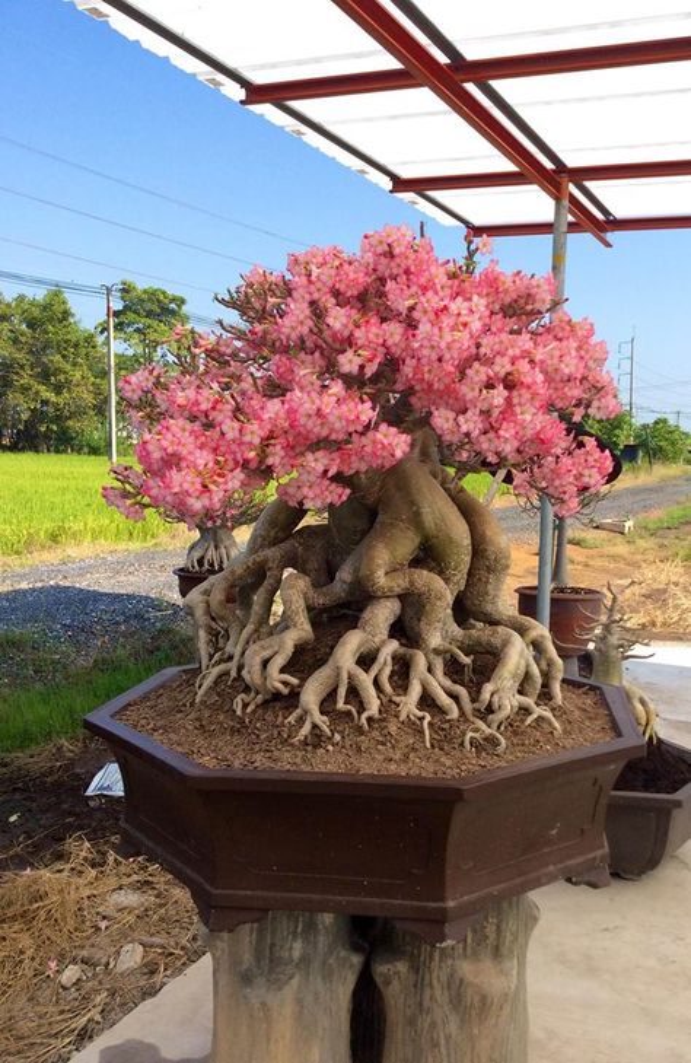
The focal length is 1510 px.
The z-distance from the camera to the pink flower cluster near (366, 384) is 2.20 meters.
